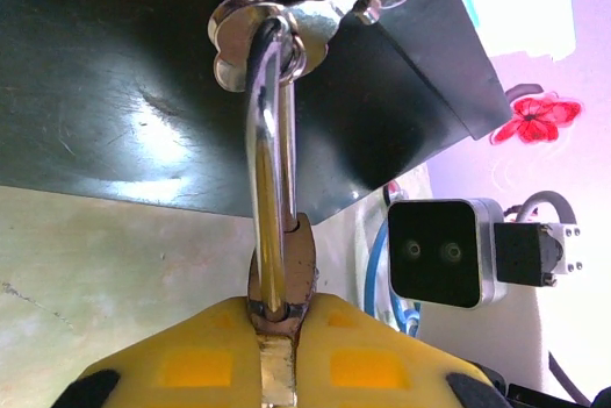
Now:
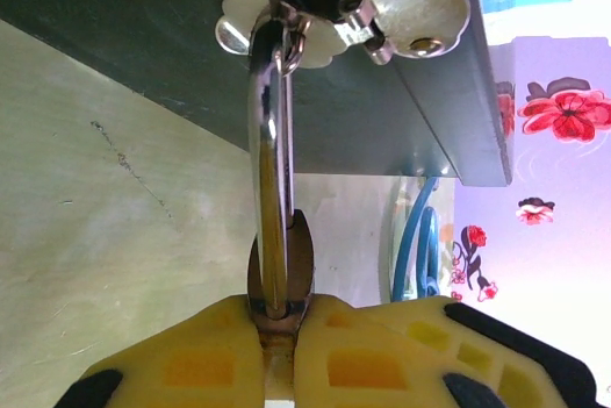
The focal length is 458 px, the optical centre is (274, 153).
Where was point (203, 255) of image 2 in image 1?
[112, 349]
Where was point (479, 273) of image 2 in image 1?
hidden
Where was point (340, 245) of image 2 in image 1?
hidden
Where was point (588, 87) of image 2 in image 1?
[541, 90]
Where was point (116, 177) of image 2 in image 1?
[3, 303]
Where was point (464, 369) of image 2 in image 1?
on the gripper
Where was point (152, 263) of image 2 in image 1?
[54, 369]
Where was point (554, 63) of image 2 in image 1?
[505, 73]
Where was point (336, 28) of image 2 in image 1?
moved
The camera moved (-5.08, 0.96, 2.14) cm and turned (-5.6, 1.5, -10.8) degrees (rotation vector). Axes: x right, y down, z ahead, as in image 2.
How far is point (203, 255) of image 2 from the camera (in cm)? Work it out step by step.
Match in image 1: (112, 349)
Lens distortion: small
Without the rotation = (112, 349) rotated by (5.6, -1.5, 10.8) degrees = (75, 266)
Parallax in x = 75 − 203 = -128 px
Pixels from centre = 75 − 274 = -199 px
Depth = (focal length × move right − pixels from centre × move ahead) ÷ parallax = (458 × (-5.08) − (-199) × 2.14) ÷ (-128) = (-2326.64 − (-425.86)) ÷ (-128) = -1900.78 ÷ (-128) = 14.8 cm
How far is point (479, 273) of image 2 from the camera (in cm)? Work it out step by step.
Match in image 1: hidden, so can't triangulate
Depth by eye ≈ 63.7 cm
